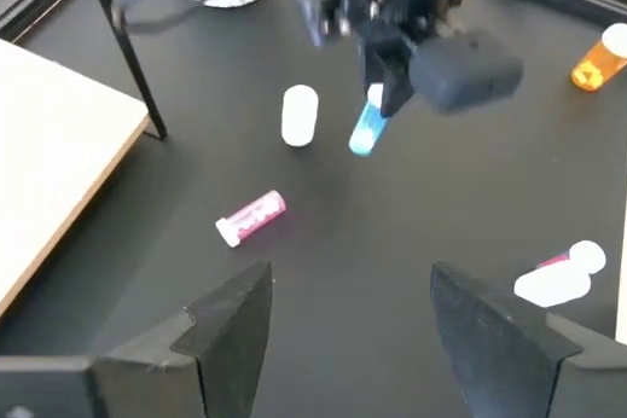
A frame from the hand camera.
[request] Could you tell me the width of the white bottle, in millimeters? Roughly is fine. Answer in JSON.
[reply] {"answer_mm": 34}
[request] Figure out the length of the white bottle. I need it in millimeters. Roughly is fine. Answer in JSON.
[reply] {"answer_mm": 64}
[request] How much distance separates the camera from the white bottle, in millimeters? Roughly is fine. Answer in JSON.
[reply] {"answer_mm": 368}
